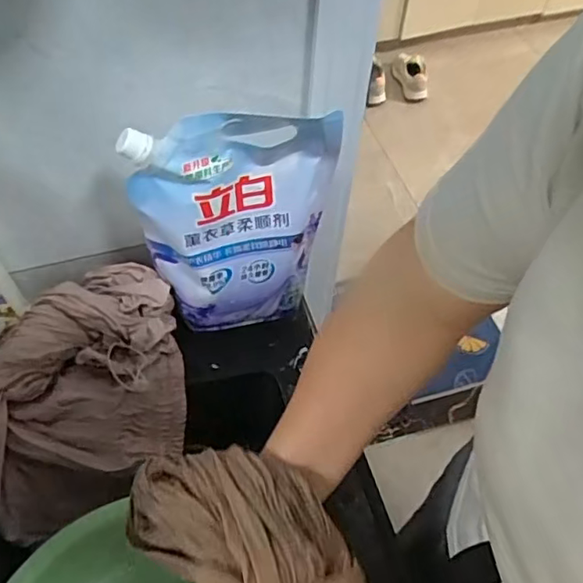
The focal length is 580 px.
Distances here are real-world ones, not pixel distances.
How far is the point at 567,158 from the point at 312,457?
257 mm

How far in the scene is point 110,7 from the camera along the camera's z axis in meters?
0.405

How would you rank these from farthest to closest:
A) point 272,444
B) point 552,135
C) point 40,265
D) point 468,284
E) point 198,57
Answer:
point 40,265
point 198,57
point 272,444
point 468,284
point 552,135

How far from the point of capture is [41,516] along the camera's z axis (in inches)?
22.61

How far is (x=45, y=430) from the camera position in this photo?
1.779ft

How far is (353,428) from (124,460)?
26.5 centimetres

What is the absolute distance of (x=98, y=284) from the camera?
0.590m

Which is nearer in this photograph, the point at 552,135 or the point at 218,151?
the point at 552,135

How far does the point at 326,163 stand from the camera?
0.528m

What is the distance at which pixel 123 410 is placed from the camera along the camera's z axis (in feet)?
1.835

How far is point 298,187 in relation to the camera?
53.6 cm

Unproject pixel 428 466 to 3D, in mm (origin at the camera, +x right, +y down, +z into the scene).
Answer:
(200, 259, 901)

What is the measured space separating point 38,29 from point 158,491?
33.2 cm

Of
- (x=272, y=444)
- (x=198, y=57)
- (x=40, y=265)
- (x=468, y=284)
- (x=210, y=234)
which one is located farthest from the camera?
(x=40, y=265)

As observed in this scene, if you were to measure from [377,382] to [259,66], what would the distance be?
0.285 meters

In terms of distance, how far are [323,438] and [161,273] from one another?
0.269 meters

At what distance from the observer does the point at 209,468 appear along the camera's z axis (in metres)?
0.382

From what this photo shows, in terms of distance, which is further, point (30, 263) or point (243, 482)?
point (30, 263)

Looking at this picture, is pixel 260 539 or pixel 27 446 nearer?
pixel 260 539

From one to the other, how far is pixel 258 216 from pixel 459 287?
24.5 cm

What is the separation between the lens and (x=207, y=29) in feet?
1.469

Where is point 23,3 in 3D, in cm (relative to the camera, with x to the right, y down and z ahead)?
(-18.4, -19.7, 37.1)

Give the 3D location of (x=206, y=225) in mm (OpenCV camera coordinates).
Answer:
(-80, -61, 525)
